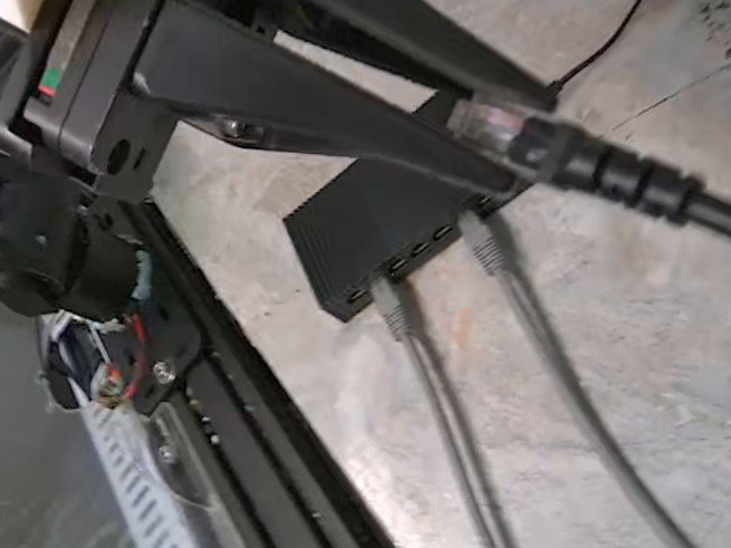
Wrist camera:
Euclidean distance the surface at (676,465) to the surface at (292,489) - 19.2 centimetres
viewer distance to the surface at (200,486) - 47.2 centimetres
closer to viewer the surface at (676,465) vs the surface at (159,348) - the surface at (676,465)
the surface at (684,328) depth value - 37.5 centimetres
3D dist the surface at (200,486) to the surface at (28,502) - 17.2 centimetres
